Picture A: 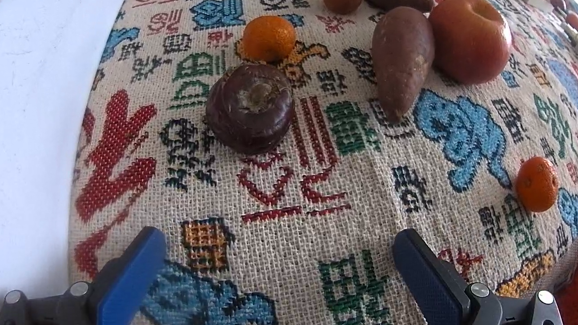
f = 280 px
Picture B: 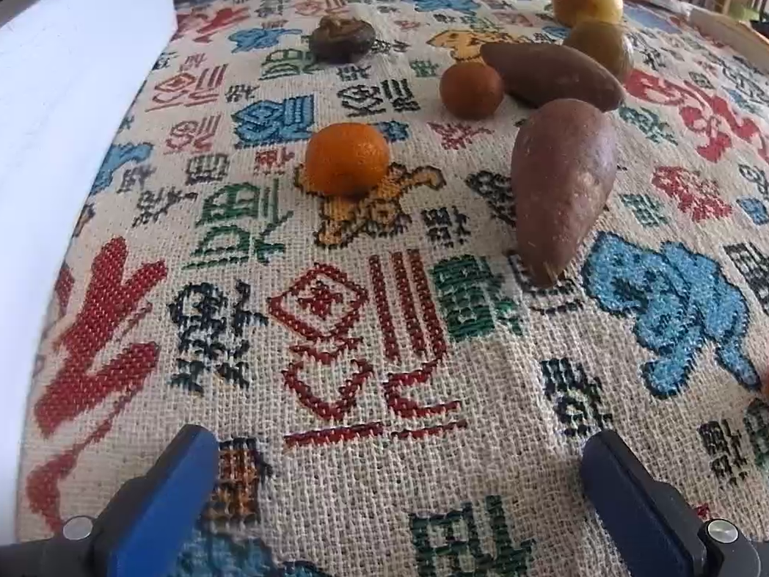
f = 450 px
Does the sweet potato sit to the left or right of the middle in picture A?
right
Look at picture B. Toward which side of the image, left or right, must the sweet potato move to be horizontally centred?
left
